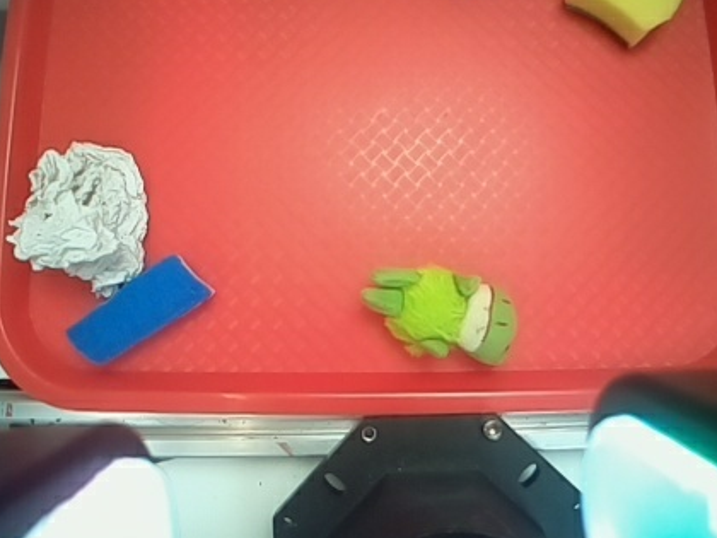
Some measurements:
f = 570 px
Input: Please report the distance between the lens and the green plush toy at <444, 311>.
Output: roughly 0.279 meters
Input: Can you tell if the point at <343, 28> is more than 0.2 meters away from the camera? Reply YES or NO.
Output: YES
Input: How far do you reckon the green plush toy at <444, 311> is from the longer blue sponge at <140, 311>?
Output: roughly 0.154 meters
Input: Estimate depth: the point at <526, 221>.
Output: roughly 0.304 meters
